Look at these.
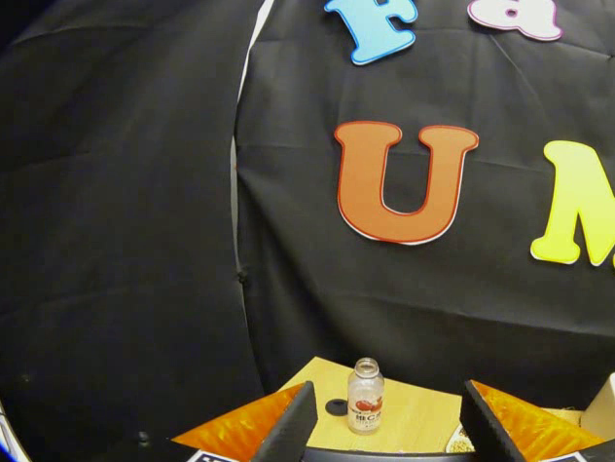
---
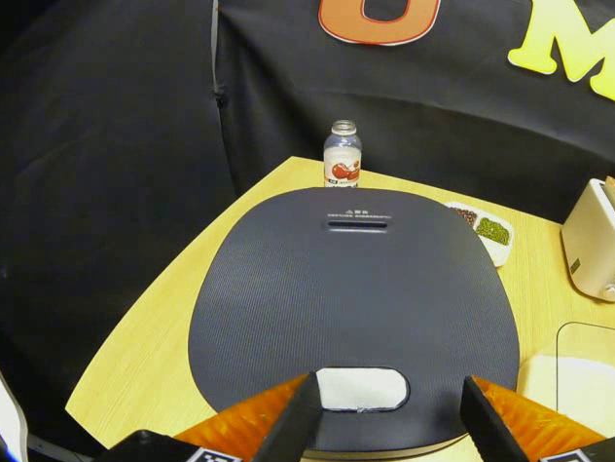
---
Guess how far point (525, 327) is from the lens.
31.8 centimeters

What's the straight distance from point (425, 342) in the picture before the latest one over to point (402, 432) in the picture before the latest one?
24.7 centimeters

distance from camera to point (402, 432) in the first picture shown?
42.3 centimeters

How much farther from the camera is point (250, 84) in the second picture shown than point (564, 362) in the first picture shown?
29.2 centimeters

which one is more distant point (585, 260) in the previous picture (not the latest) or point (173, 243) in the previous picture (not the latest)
point (173, 243) in the previous picture (not the latest)

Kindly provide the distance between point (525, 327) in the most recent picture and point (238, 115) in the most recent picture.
84.7 centimeters

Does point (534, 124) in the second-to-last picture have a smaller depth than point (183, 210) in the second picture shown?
yep

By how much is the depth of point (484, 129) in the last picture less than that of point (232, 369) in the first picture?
25.4 centimeters

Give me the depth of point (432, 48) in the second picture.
51.5 centimeters

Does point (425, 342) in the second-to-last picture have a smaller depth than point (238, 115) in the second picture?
yep

